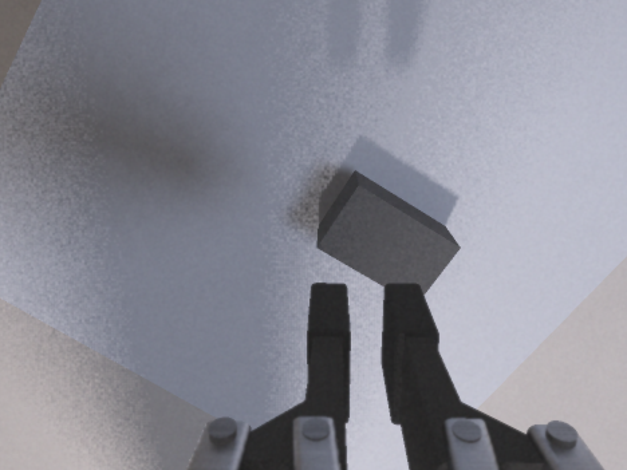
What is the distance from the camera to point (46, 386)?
0.978ft

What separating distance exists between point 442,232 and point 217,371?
0.16 metres

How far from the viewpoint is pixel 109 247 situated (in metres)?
0.26

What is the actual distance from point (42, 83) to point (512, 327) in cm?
28.3

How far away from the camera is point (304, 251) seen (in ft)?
0.86

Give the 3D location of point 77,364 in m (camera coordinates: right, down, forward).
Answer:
(-0.142, 0.078, 0.292)

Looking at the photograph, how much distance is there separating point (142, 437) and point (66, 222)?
14.6 cm

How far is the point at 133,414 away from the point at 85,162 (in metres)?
0.16

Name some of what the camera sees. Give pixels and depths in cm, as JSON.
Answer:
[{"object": "block", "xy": [385, 236], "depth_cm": 22.4}]

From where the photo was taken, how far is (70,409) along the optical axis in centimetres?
30.4

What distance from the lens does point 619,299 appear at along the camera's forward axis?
267 mm

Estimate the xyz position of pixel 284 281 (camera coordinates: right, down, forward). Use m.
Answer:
(-0.016, 0.026, 0.268)

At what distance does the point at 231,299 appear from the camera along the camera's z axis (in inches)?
10.75

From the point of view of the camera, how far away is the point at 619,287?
26.4 cm

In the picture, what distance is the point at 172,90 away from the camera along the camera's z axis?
23.3cm
